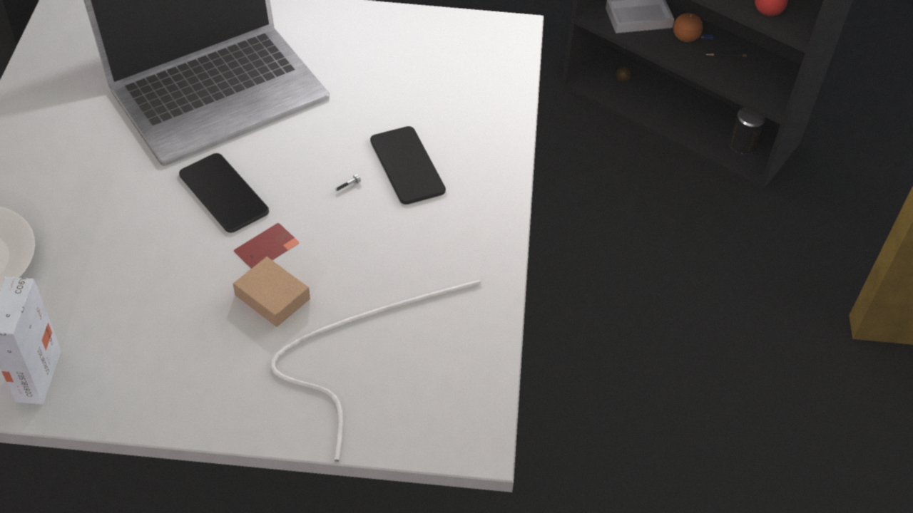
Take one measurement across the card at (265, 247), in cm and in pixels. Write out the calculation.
Physical span ~ 8.4 cm
Edges: (243, 261), (289, 232)
Span in pixels = sqrt((289 - 243)**2 + (261 - 232)**2) = 54 px
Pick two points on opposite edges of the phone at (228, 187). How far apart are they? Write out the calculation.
Physical span ~ 7.6 cm
Edges: (206, 207), (241, 177)
Span in pixels = sqrt((241 - 206)**2 + (207 - 177)**2) = 46 px
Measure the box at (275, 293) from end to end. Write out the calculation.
Physical span ~ 9.4 cm
Edges: (247, 272), (296, 310)
Span in pixels = sqrt((296 - 247)**2 + (310 - 272)**2) = 62 px
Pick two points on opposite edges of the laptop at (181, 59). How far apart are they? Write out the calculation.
Physical span ~ 30.9 cm
Edges: (110, 88), (273, 22)
Span in pixels = sqrt((273 - 110)**2 + (88 - 22)**2) = 176 px
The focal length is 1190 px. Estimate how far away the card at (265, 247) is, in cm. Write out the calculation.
Depth = focal length * physical span / span in pixels = 1190 * 8.4 / 54 = 185.1 cm
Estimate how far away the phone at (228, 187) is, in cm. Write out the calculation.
Depth = focal length * physical span / span in pixels = 1190 * 7.6 / 46 = 196.6 cm
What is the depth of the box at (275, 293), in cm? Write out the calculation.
Depth = focal length * physical span / span in pixels = 1190 * 9.4 / 62 = 180.4 cm
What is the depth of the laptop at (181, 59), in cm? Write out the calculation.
Depth = focal length * physical span / span in pixels = 1190 * 30.9 / 176 = 208.9 cm
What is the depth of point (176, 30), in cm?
201.0
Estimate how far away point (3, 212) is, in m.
1.812
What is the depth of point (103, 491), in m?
2.529
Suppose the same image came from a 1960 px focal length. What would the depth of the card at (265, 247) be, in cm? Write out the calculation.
Depth = focal length * physical span / span in pixels = 1960 * 8.4 / 54 = 304.9 cm
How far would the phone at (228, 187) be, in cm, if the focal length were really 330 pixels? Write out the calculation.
Depth = focal length * physical span / span in pixels = 330 * 7.6 / 46 = 54.5 cm
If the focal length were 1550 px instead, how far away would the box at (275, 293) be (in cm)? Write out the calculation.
Depth = focal length * physical span / span in pixels = 1550 * 9.4 / 62 = 235.0 cm
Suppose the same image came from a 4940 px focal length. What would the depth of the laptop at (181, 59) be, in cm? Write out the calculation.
Depth = focal length * physical span / span in pixels = 4940 * 30.9 / 176 = 867.3 cm
